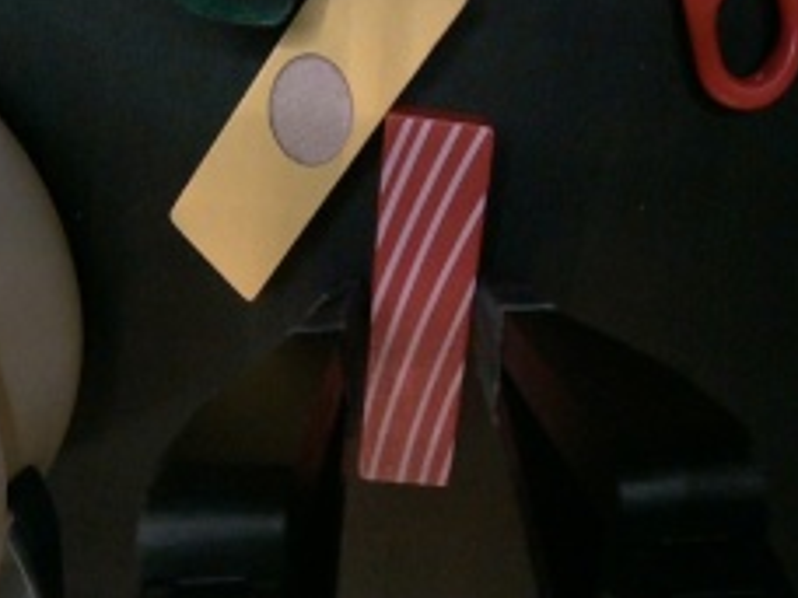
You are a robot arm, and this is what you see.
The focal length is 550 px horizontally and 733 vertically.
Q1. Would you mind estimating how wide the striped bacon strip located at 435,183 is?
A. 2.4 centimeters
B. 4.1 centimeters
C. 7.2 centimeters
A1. A

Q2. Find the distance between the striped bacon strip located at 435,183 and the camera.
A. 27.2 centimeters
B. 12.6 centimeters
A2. B

